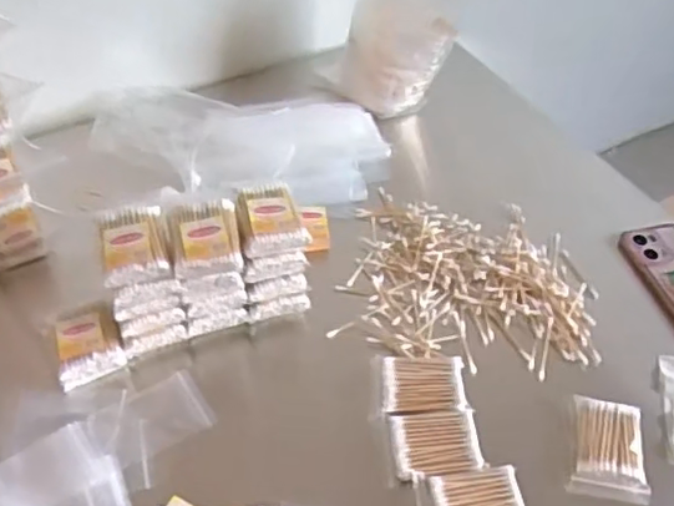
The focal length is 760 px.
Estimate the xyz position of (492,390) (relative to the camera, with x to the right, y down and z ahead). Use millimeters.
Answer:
(145, 128, 708)

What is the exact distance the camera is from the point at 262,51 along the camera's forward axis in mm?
990

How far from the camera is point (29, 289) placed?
837mm

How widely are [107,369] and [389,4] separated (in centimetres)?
53.6

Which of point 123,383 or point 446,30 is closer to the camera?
point 123,383

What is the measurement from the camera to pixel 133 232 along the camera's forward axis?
26.42 inches

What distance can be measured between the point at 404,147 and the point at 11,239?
50.8 cm

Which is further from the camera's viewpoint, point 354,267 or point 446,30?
point 446,30

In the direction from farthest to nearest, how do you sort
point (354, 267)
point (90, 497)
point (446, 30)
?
1. point (446, 30)
2. point (354, 267)
3. point (90, 497)

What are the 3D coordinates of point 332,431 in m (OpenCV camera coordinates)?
(-0.005, 0.171, 0.730)

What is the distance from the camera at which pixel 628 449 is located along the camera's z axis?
0.65 meters

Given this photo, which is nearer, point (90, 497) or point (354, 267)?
point (90, 497)

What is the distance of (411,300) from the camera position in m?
0.77

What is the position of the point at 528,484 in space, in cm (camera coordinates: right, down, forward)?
(16.2, 19.6, 64.3)

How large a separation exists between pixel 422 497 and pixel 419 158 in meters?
0.55

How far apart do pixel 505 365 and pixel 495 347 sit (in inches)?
0.86

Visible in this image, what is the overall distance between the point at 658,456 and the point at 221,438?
411 millimetres

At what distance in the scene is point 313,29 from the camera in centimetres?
102.7

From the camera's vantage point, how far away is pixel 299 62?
40.67 inches

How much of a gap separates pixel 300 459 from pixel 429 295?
20.5cm

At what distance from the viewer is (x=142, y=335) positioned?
702 mm

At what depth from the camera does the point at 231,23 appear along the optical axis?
3.117ft

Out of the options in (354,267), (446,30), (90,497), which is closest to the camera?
(90,497)
